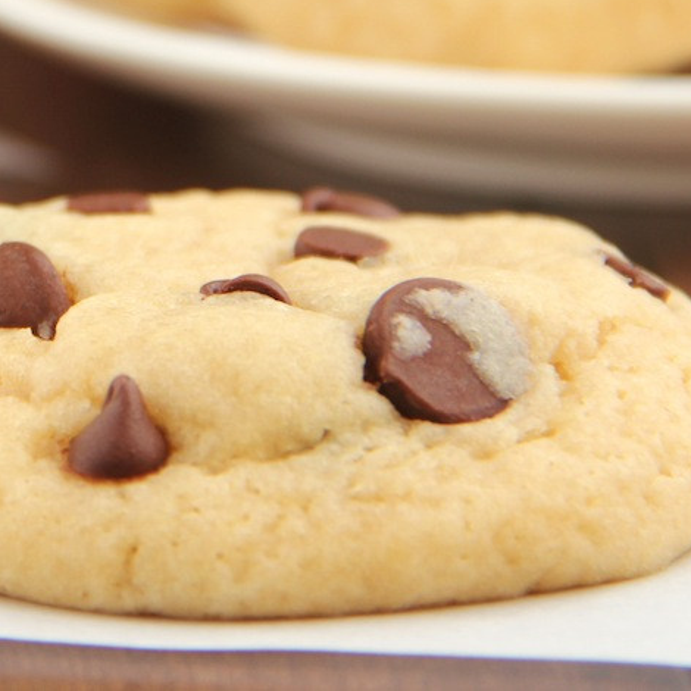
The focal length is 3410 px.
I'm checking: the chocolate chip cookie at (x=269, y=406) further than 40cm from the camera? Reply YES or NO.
NO
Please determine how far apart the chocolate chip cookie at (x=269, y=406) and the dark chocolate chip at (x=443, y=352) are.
1.2cm
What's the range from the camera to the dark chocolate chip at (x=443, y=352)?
22.2cm
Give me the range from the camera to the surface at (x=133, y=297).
22.9cm
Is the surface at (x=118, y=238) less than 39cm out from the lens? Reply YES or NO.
YES
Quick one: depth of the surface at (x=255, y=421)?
21.8cm
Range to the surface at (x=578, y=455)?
21.7cm
